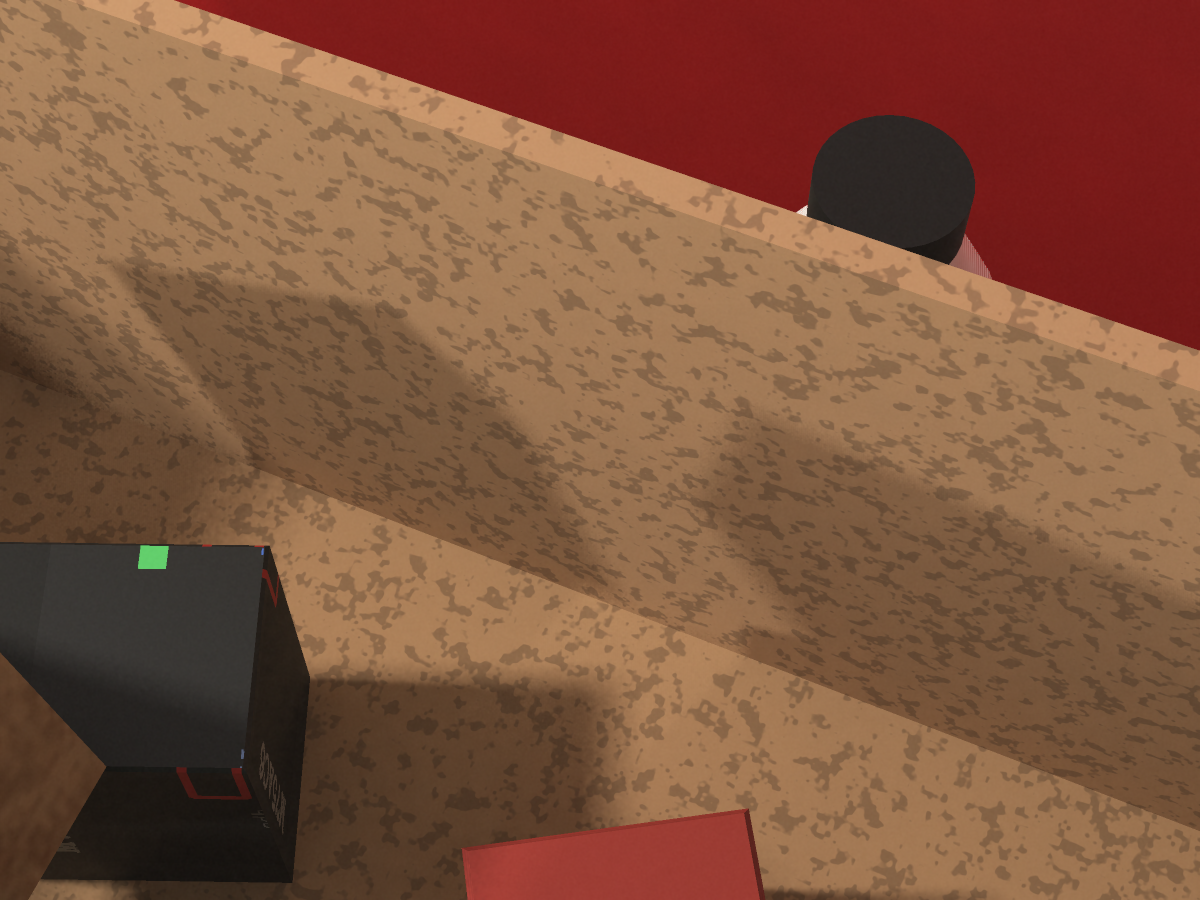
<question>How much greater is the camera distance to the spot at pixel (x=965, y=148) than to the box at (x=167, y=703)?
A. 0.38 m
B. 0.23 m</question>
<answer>A. 0.38 m</answer>
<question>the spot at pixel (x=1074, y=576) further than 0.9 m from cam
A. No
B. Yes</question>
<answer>A. No</answer>
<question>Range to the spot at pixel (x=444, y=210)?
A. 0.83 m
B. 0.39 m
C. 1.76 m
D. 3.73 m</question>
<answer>B. 0.39 m</answer>
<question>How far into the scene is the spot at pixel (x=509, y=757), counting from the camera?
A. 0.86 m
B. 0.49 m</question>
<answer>B. 0.49 m</answer>
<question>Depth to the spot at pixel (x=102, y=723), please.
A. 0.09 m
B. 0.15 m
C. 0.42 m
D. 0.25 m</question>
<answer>C. 0.42 m</answer>
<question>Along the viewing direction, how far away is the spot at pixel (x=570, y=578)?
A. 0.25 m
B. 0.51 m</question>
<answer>B. 0.51 m</answer>
